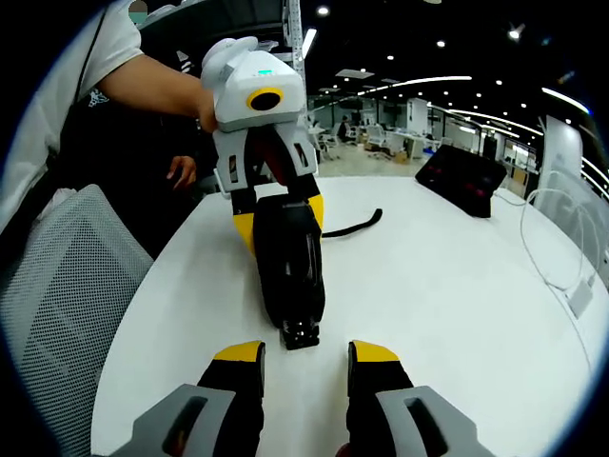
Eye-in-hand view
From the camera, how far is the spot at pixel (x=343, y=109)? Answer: Estimated at 447.1 centimeters.
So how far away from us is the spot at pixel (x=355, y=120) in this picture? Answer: That's 452.4 centimeters.
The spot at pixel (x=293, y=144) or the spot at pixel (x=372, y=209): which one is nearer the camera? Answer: Pretty sure it's the spot at pixel (x=293, y=144).
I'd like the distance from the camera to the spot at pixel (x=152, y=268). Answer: 21.9 centimeters or so.
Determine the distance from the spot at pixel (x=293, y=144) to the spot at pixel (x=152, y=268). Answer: Roughly 24.4 centimeters in a straight line.
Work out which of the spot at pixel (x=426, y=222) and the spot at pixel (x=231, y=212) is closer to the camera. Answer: The spot at pixel (x=426, y=222) is the nearer one.
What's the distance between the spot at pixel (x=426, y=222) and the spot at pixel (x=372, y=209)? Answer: 9.3 centimeters or so.
